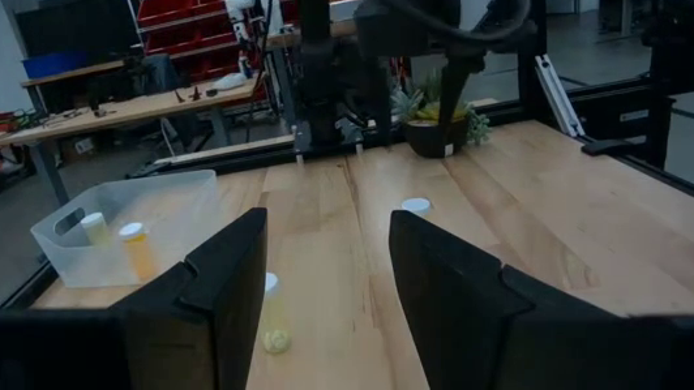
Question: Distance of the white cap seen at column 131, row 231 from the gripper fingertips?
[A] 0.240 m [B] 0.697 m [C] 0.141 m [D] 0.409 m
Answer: [D]

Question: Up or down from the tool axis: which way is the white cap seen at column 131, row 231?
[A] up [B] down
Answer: [B]

